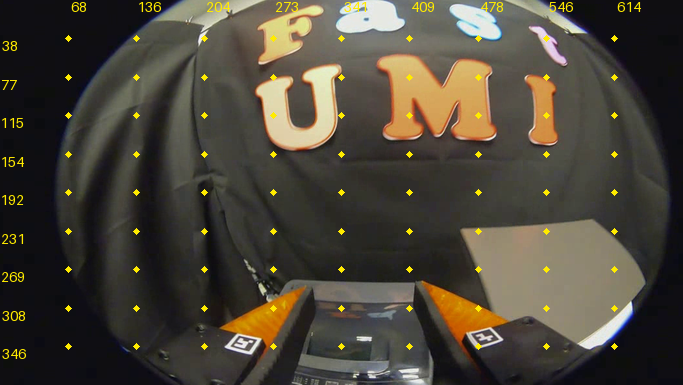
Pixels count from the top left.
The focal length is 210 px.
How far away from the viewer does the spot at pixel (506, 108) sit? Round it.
Approx. 43 centimeters.
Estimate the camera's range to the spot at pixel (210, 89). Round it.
Approx. 58 centimeters.
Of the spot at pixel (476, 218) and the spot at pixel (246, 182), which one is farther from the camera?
The spot at pixel (246, 182).
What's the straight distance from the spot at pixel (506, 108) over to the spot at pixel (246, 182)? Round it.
Approx. 93 centimeters.
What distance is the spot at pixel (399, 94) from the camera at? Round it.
Approx. 51 centimeters.
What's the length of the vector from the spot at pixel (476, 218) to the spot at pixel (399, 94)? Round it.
Approx. 51 centimeters.
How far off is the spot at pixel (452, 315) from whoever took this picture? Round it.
Approx. 8 centimeters.
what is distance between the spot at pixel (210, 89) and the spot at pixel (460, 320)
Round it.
Approx. 94 centimeters.
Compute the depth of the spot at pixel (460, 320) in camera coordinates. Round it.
Approx. 7 centimeters.
